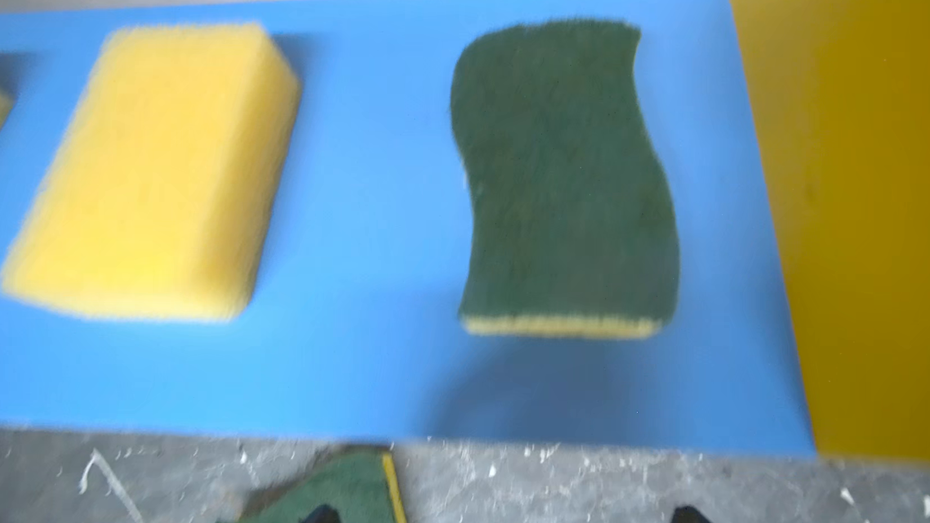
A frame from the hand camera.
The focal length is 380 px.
Q1. Scanning the photo from the right edge inward, does the coarse-pored yellow sponge at pixel (138, 240) show up later than the dark-green sponge at pixel (352, 482)?
A1. yes

Q2. If a robot misplaced the dark-green sponge at pixel (352, 482) onto the dark green sponge at pixel (574, 243)'s location, which direction in the image fixes it, right or left?
A2. left

Q3. If the dark green sponge at pixel (574, 243) were picked up and set down right beside the dark-green sponge at pixel (352, 482), would it have moved mostly toward the camera or away from the camera?
A3. away from the camera

Q4. If y coordinates were measured upward from the bottom edge of the photo, which of the coarse-pored yellow sponge at pixel (138, 240) or the dark-green sponge at pixel (352, 482) would have the smaller y?
A4. the dark-green sponge

Q5. With a horizontal ruler's zero at the left edge of the photo, which has the smaller reading, the coarse-pored yellow sponge at pixel (138, 240) or the dark green sponge at pixel (574, 243)?
A5. the coarse-pored yellow sponge

